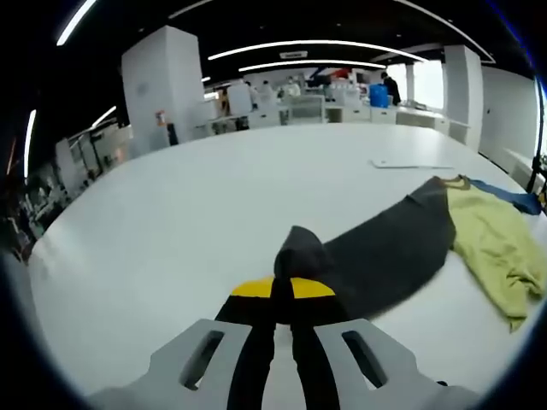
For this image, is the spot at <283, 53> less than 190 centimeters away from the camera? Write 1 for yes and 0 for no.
0
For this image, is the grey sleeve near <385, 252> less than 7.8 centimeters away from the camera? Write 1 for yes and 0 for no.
0
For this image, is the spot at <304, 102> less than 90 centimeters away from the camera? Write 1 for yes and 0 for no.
0
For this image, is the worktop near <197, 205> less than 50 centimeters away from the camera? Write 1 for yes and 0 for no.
1
